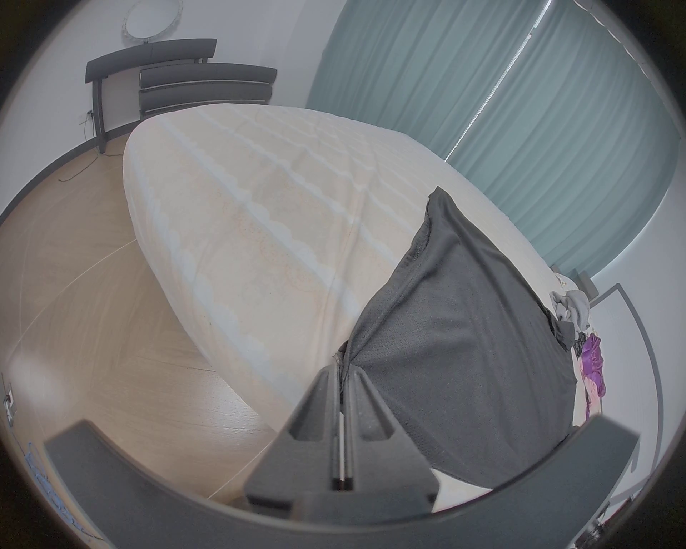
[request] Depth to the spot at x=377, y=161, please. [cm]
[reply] Looks like 35.0 cm.
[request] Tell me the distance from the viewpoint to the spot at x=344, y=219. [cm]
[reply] 19.1 cm from the camera.
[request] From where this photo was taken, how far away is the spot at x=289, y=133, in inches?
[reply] The depth is 11.3 in.
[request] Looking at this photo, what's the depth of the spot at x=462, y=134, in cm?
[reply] Depth: 106.2 cm.
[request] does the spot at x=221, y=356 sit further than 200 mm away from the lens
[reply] no
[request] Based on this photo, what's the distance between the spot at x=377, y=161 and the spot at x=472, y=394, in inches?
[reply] Roughly 16.2 in in a straight line.
